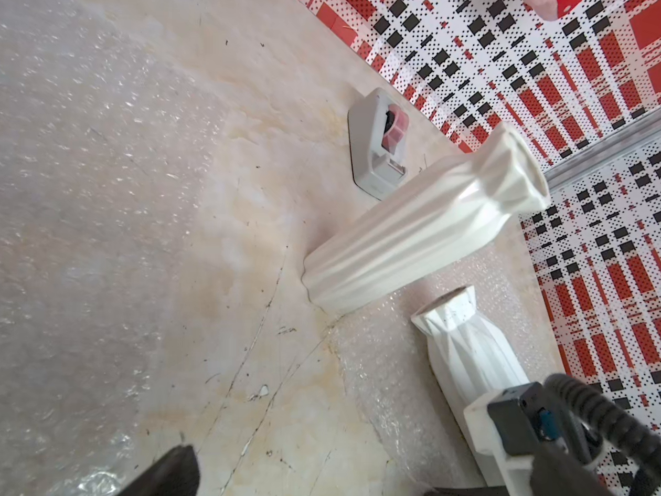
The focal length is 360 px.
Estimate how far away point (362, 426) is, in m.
0.28
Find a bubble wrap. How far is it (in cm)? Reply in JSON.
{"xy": [33, 142], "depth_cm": 19.4}
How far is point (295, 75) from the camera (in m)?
0.39
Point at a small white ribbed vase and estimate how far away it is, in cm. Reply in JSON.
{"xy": [473, 361], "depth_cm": 33.0}
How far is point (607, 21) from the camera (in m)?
0.56
